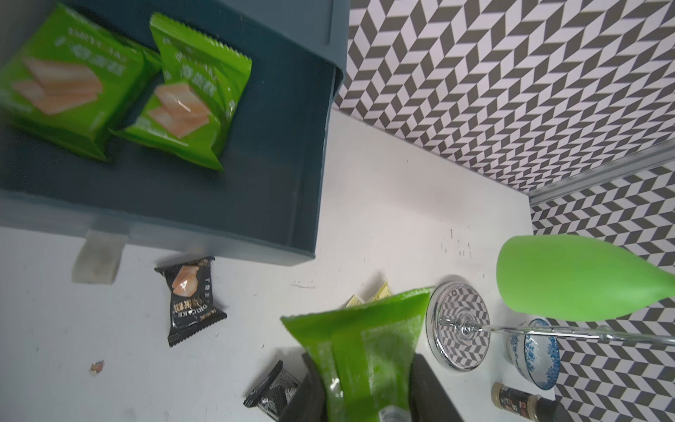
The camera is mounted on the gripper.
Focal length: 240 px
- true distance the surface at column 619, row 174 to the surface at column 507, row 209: 22.7 cm
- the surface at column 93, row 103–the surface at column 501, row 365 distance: 67.0 cm
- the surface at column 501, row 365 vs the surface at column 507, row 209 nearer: the surface at column 501, row 365
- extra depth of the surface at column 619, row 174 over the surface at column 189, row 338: 26.7 cm
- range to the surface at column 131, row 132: 13.9 cm
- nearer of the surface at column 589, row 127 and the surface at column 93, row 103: the surface at column 93, row 103
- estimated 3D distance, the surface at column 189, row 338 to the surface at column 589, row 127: 72.7 cm
